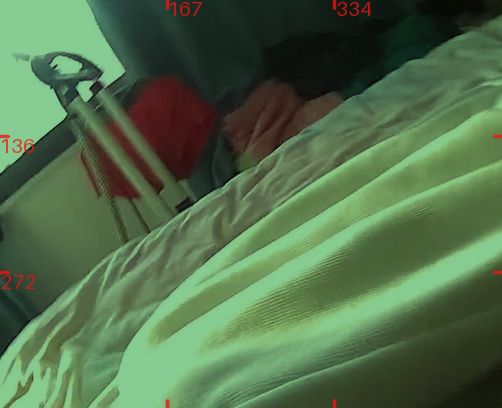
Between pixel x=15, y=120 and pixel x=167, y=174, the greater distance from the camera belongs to pixel x=15, y=120.
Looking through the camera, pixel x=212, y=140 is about 1.52 m away.
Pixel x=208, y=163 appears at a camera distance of 1.53 m.
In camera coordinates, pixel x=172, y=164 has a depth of 1.43 m.
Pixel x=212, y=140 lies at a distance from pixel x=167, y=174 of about 0.19 m.
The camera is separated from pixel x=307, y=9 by 1.76 m.
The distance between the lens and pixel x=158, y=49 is 1.63 m.
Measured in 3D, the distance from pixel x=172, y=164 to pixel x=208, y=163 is 0.14 m.
